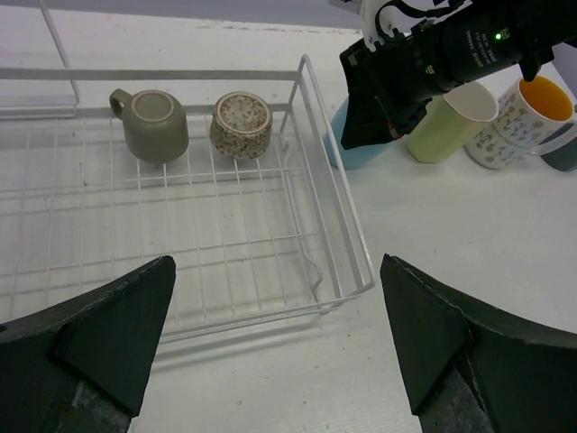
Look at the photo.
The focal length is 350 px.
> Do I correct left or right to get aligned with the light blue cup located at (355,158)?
right
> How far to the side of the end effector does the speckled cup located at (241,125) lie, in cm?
5 to the left
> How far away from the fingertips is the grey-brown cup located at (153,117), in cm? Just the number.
26
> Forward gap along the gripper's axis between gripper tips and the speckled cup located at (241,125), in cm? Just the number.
25
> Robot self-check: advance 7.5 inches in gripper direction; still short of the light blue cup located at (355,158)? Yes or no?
yes
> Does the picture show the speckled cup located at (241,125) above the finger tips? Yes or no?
yes
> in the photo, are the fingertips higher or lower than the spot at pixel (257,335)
higher
